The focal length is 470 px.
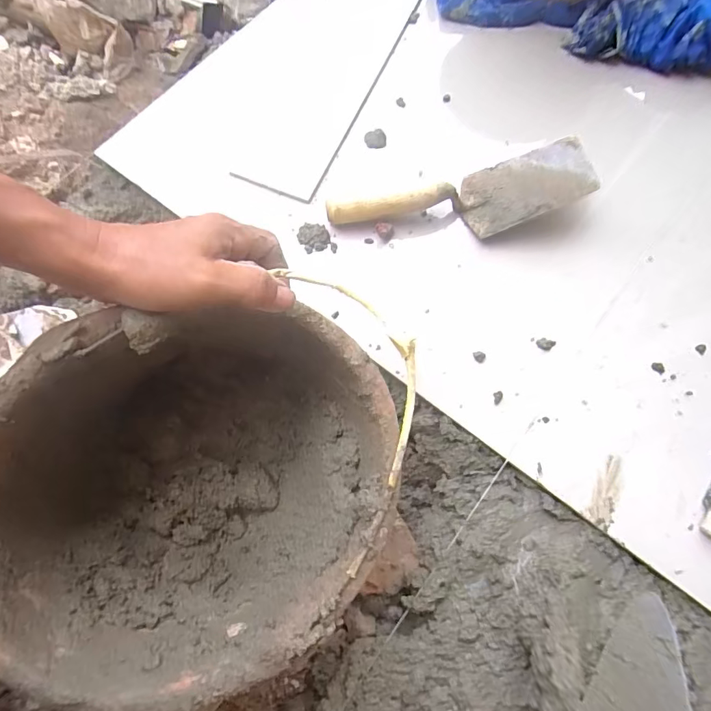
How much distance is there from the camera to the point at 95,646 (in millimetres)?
316

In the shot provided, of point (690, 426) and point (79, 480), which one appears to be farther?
point (690, 426)

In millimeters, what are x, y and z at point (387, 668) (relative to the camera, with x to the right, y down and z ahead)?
(28, 273, 410)

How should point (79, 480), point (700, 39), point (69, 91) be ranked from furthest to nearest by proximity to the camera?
point (69, 91)
point (700, 39)
point (79, 480)

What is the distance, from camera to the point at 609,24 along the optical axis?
1.993 feet

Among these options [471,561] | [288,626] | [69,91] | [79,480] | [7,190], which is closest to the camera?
[7,190]

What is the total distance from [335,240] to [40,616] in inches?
16.72

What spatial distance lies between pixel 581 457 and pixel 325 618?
0.300 metres

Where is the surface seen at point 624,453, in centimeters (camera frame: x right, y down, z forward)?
(26.8, 9.8, 46.6)

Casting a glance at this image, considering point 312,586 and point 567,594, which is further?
point 567,594

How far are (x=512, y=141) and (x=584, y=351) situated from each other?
15.81 inches

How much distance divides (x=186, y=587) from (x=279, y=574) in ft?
0.263

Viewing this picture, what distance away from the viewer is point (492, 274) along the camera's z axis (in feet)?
1.718

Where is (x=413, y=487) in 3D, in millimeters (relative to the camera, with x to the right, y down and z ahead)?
(62, 142, 502)

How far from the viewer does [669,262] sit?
53.6 centimetres

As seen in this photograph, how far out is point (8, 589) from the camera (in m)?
0.301

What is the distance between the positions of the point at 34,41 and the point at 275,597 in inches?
32.65

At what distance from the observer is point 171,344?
0.440 meters

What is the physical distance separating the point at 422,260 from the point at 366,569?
33.6 cm

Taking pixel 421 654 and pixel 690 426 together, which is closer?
pixel 421 654

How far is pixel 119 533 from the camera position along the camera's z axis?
0.391 m

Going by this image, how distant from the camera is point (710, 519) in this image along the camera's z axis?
435 mm

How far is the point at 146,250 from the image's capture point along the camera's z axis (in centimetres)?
26.0
